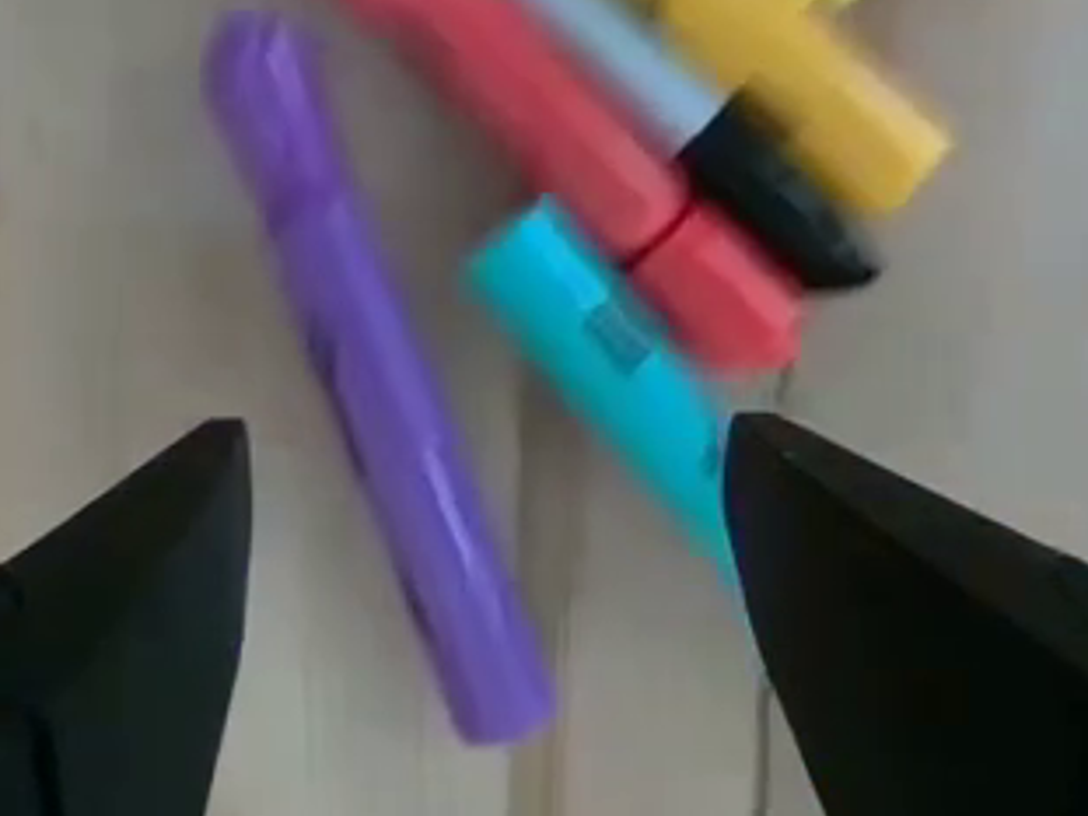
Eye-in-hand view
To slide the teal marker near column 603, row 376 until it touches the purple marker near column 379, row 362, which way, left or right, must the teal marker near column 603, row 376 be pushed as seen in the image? left
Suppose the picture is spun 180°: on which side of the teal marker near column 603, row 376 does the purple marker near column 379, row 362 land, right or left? right
